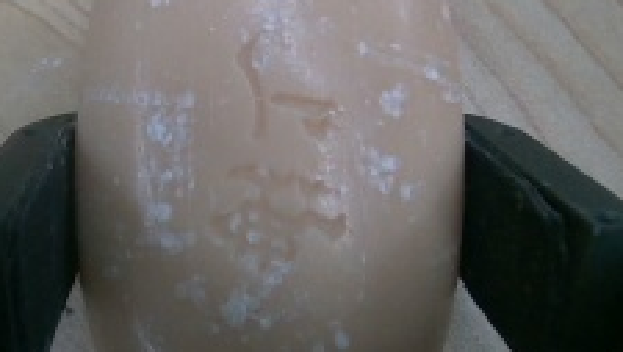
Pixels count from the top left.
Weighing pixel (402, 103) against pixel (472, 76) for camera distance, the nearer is pixel (402, 103).
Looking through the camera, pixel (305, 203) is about 7 cm away.
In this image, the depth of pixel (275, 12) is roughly 7 cm.
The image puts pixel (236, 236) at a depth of 7 cm.
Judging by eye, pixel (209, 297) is 7 cm from the camera.
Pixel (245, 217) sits 7 cm from the camera.
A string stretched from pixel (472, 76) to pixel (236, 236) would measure 6 cm.
